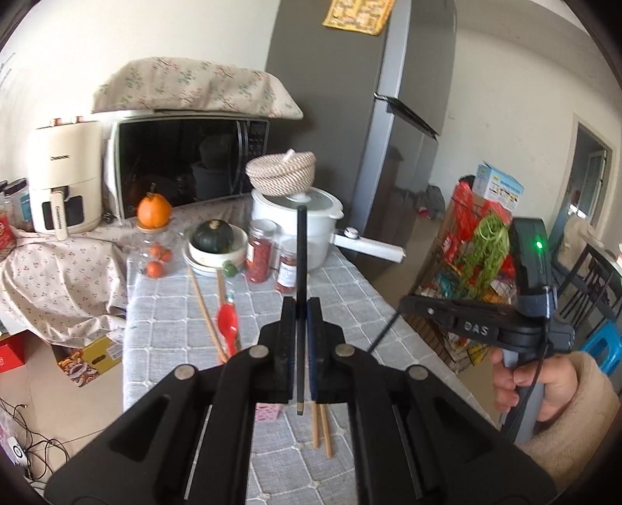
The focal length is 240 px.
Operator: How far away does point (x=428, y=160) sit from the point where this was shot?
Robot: Estimated at 108.4 centimetres.
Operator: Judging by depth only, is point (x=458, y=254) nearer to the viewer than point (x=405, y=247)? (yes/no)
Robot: Yes.
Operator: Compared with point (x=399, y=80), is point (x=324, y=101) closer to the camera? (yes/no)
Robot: No.
